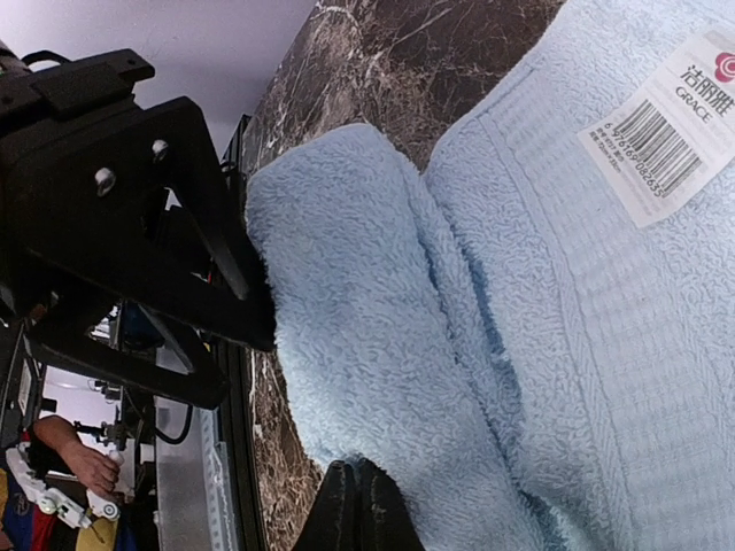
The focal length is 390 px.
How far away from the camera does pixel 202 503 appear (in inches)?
12.27

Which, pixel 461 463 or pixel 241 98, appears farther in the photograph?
pixel 241 98

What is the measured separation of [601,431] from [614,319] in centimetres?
2.2

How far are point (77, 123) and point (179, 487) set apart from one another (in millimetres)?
469

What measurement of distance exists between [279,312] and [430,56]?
0.14 m

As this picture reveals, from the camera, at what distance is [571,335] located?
7.2 centimetres

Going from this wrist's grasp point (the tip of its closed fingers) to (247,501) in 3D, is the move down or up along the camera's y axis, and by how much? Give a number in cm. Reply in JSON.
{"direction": "down", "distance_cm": 10.3}

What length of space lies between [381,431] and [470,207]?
2.50 inches

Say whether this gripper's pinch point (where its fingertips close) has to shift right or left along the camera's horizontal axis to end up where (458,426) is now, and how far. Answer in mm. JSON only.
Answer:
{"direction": "right", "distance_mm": 21}

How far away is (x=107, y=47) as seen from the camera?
37.4 cm

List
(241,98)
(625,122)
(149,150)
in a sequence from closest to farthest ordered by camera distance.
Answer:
1. (625,122)
2. (149,150)
3. (241,98)

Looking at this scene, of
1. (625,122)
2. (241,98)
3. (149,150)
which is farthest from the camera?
(241,98)

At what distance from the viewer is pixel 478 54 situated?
0.14 m

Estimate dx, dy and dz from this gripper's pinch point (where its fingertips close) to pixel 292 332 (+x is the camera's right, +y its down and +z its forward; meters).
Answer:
(-0.017, -0.038, 0.004)

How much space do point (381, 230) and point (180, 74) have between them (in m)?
0.48

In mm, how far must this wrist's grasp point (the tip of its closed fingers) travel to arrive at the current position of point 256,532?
179

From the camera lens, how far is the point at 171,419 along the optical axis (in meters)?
0.49

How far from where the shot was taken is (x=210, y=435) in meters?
0.32

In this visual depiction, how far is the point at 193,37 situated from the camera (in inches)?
15.45

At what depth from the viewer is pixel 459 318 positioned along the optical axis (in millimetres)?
92

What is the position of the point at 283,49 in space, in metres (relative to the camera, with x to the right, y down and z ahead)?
(-0.092, -0.283, 0.430)

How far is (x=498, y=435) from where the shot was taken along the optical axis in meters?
0.08

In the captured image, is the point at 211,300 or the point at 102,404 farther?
the point at 102,404

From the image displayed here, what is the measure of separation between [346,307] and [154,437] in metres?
0.74

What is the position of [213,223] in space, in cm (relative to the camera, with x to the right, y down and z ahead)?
(-4.1, -1.5, 10.6)

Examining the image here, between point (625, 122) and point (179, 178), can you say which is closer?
point (625, 122)

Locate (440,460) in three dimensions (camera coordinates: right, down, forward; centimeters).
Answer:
(1.7, 3.8, 7.5)
